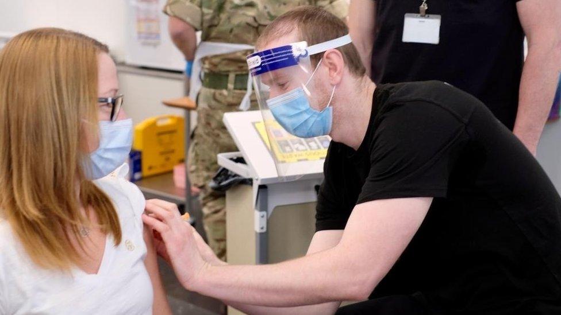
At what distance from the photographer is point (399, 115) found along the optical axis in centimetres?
136

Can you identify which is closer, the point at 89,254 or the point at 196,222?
the point at 89,254

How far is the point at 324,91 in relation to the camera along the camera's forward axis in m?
1.47

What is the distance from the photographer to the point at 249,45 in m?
2.76

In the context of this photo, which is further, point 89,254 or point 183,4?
point 183,4

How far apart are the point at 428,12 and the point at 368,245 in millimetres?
998

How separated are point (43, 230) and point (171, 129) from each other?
363cm

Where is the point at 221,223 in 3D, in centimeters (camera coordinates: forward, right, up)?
(282, -25, -27)

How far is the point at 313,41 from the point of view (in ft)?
4.80

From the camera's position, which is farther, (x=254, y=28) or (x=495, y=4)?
(x=254, y=28)

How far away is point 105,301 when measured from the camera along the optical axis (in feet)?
4.21

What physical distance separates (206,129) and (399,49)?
109cm

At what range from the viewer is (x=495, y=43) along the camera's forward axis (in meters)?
2.02

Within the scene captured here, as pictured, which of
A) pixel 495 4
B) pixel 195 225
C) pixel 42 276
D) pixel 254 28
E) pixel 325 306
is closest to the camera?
pixel 42 276

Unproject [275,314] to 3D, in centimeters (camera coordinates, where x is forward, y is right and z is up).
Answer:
(158, -1, -36)

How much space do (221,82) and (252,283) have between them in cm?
163

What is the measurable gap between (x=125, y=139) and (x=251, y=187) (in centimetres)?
100

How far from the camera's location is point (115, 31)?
5398 mm

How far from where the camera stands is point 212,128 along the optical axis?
9.53 feet

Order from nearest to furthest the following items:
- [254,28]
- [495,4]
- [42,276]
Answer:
[42,276] → [495,4] → [254,28]

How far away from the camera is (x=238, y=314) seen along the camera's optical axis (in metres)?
2.39

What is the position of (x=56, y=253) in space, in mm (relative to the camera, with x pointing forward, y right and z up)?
(1266, -417, -180)

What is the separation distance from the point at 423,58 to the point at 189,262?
1072mm
